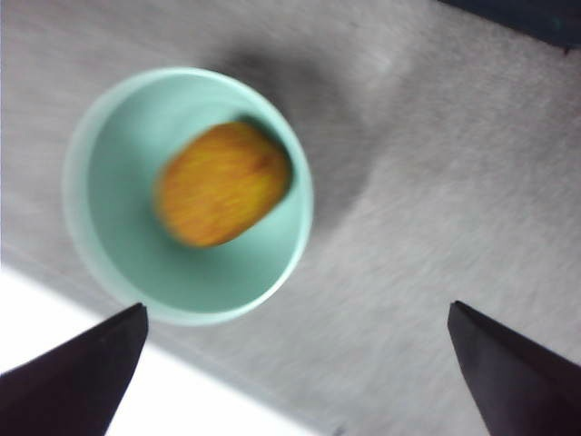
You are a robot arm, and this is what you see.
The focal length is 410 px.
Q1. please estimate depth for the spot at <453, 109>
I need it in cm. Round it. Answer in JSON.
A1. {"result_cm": 21}

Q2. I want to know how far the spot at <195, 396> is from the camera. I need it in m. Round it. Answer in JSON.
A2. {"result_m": 0.28}

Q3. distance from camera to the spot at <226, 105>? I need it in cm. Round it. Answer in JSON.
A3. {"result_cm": 22}

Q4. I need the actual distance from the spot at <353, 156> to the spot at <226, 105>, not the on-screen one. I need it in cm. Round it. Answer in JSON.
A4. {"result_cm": 7}

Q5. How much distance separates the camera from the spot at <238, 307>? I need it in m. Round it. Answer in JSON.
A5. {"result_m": 0.20}

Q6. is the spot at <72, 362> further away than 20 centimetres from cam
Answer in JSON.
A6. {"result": false}

